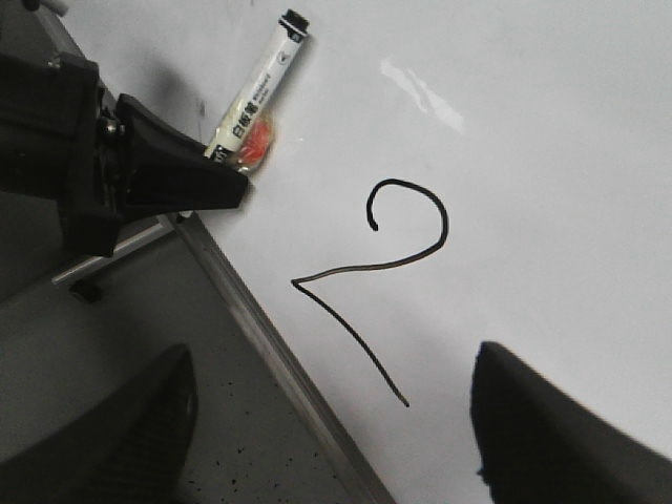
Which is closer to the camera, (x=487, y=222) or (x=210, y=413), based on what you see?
(x=487, y=222)

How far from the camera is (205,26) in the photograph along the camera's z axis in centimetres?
35.0

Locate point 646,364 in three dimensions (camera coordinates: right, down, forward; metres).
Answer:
(0.110, 0.045, 0.187)

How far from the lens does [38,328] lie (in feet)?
4.215

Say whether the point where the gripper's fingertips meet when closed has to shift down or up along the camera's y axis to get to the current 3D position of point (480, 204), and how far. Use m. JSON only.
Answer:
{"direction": "up", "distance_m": 0.048}

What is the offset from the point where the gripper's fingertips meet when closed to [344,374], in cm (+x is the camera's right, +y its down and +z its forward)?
(0.2, 3.8, 15.3)

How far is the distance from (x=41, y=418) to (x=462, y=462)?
4.024 ft

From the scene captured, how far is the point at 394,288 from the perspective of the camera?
0.250m

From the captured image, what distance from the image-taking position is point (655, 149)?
0.611 ft

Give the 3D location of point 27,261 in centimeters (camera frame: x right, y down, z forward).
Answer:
(-75.0, 5.0, 124.7)

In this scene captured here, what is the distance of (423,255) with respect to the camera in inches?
9.47

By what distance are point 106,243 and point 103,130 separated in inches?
2.11

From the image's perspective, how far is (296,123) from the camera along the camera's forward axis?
289 millimetres

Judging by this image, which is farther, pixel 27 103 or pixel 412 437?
pixel 412 437

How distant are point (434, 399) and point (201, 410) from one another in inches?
40.99

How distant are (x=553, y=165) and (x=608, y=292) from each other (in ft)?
0.175

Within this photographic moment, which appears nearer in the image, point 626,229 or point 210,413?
point 626,229

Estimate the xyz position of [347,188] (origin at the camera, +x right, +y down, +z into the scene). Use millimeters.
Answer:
(4, -28, 268)

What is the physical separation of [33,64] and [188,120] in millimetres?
136

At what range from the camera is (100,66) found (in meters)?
0.426

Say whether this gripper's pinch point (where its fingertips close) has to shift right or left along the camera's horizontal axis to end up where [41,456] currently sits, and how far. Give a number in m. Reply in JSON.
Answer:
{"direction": "left", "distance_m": 0.041}

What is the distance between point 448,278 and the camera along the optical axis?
0.764ft

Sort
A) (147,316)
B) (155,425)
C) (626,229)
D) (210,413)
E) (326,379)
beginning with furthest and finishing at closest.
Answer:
1. (147,316)
2. (210,413)
3. (326,379)
4. (626,229)
5. (155,425)

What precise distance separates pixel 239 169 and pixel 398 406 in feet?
0.508

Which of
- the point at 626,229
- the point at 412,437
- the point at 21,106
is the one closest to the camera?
the point at 626,229

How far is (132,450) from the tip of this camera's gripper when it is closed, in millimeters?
48

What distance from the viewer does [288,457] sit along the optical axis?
1106mm
